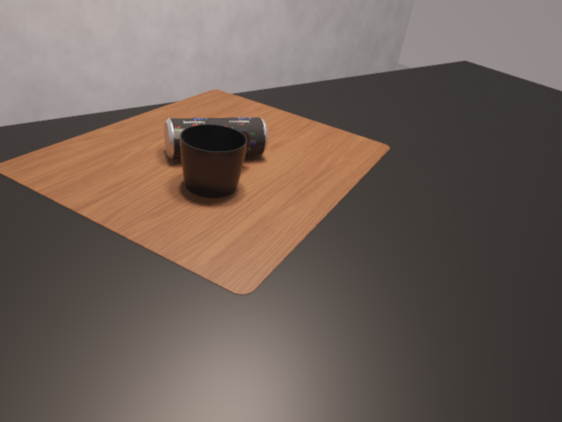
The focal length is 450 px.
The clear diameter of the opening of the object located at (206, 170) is 7.5 centimetres.
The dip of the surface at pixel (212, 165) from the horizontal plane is 86 degrees.
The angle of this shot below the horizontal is 32 degrees.
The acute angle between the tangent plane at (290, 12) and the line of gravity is 0 degrees.
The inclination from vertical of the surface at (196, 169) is 5 degrees.
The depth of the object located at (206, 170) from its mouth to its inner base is 5.9 centimetres.
